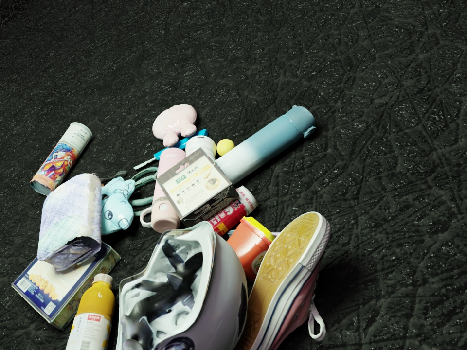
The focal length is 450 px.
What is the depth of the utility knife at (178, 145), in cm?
108.1
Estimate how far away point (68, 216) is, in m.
0.896
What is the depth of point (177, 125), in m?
1.077
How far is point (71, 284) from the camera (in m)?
0.913
